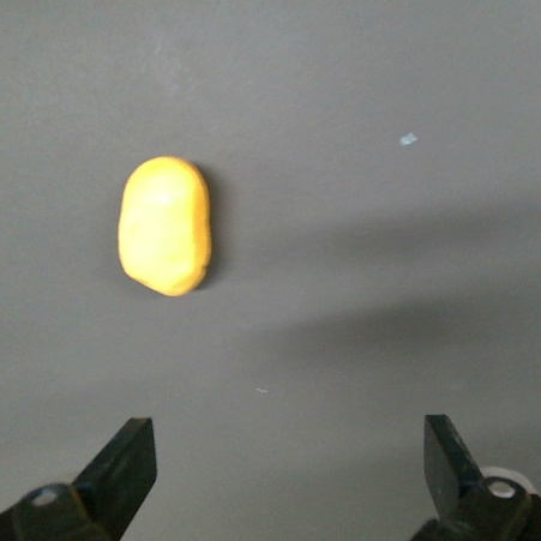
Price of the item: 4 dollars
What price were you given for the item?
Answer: 4 dollars
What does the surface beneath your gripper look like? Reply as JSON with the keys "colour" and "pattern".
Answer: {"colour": "grey", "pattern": "plain"}
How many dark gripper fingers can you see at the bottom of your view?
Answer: Two
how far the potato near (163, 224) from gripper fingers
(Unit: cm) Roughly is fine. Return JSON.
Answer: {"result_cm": 19}
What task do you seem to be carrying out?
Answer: I seem to be getting ready to pick up a smooth, rounded yellow object.
